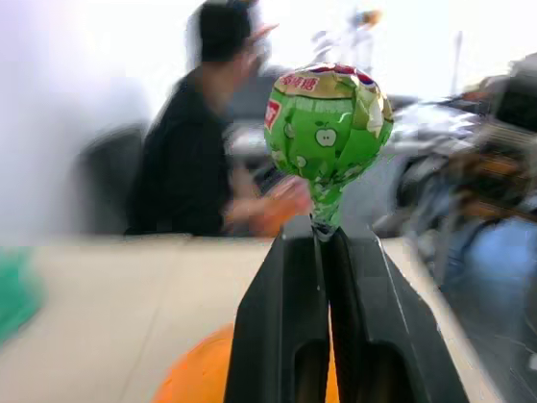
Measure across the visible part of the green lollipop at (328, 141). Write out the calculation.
Actual span ~ 2.8 cm
Endpoints: (267, 106), (369, 165)
Span in pixels = sqrt((369 - 267)**2 + (165 - 106)**2) = 118 px
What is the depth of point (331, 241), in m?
0.087
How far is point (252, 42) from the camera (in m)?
0.964
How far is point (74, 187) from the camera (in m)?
0.879
